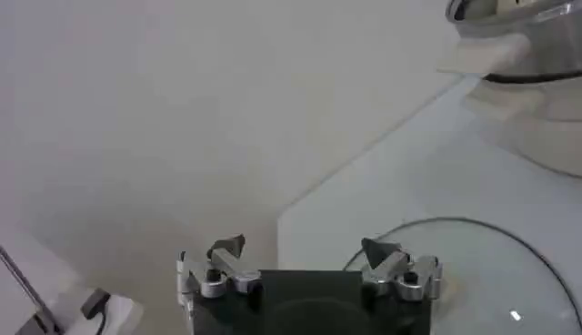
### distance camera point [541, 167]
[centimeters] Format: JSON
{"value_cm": 37.4}

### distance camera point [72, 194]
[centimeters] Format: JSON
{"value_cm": 73.0}

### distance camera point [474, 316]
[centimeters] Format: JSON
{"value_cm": 30.2}

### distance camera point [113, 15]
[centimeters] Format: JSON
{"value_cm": 56.9}

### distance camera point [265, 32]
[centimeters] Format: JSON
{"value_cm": 59.4}

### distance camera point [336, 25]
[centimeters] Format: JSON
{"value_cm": 59.5}

